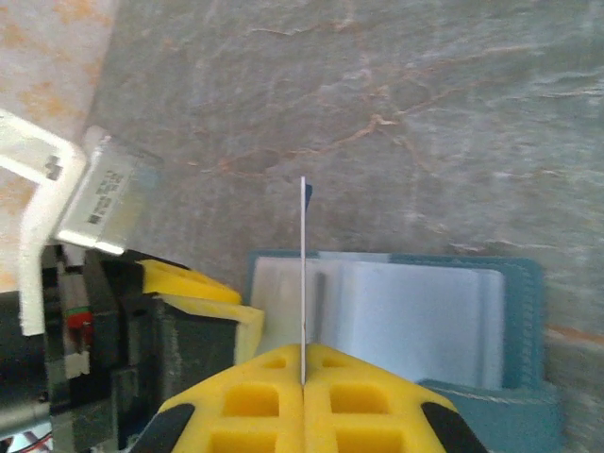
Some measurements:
Measure how much further back the surface at (192,170) is relative to the card holder at (425,312). Answer: 0.138 m
Measure the straight-line distance from the card holder at (425,312) to the surface at (401,122). Answer: 0.088 m
Depth estimate for the surface at (369,295), please. Answer: 0.172 m
Camera distance of the surface at (401,122)? Answer: 0.175 m
Let me know whether the surface at (211,249) is farther from the camera than 0.5 m. Answer: no
which one closer to camera, the surface at (374,119) or the surface at (172,92)? Answer: the surface at (374,119)
What depth does the camera see the surface at (389,341) at? Answer: 0.162 m
